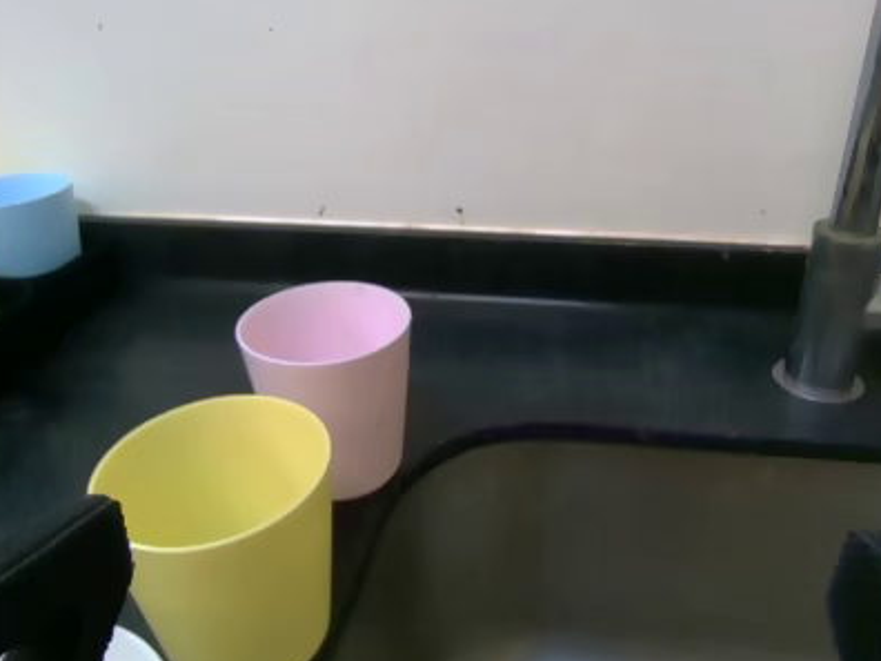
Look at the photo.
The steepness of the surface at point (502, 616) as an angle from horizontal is 63°.
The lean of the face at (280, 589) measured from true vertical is 5°.
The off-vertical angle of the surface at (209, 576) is 1°.
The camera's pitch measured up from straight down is 59°.
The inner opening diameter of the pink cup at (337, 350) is 6.5cm.
